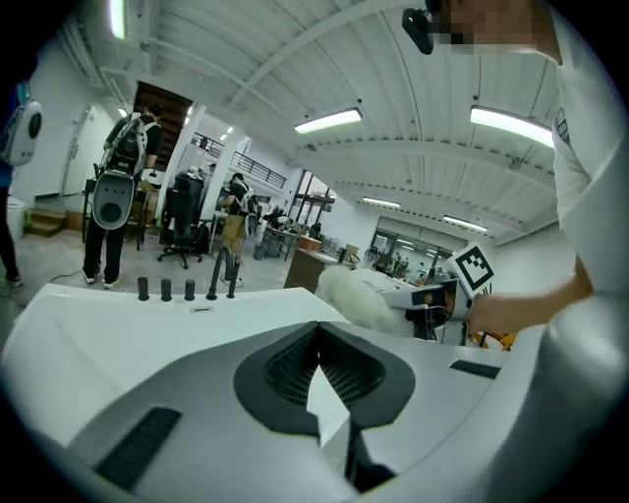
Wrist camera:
Estimate the distance from the camera to the spot at pixel 357,198. No need to be exact.

Approx. 4.6 metres

In this picture, how far from the camera is the spot at pixel 209,265? No need to be exact.

Approx. 2.0 metres

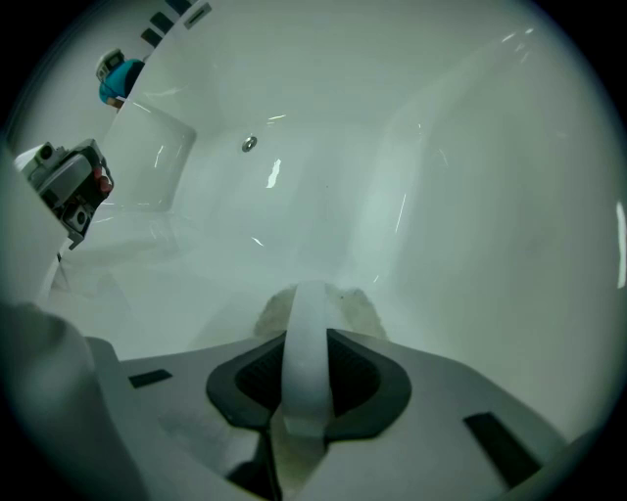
Estimate the distance from the camera to the spot at pixel 373,182. No need to be exact.

Approx. 0.3 metres

In this picture, how far from the camera is the spot at pixel 349,145? No need to be exact.

Approx. 0.3 metres

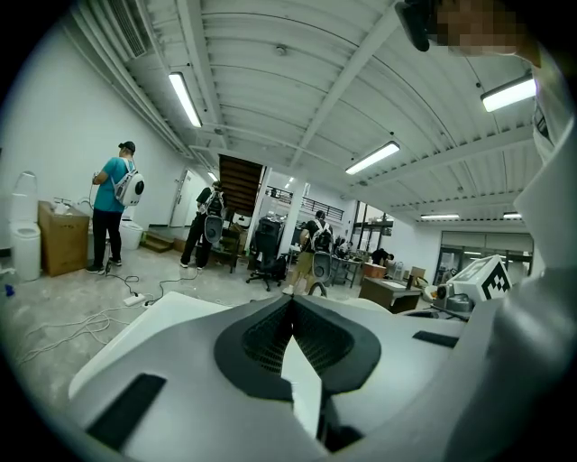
Estimate the distance from the camera to the spot at pixel 297,114. No need to be exact.

Approx. 1.7 metres

In this picture, how far from the camera is the spot at pixel 253,235? No need to be exact.

Approx. 3.3 metres

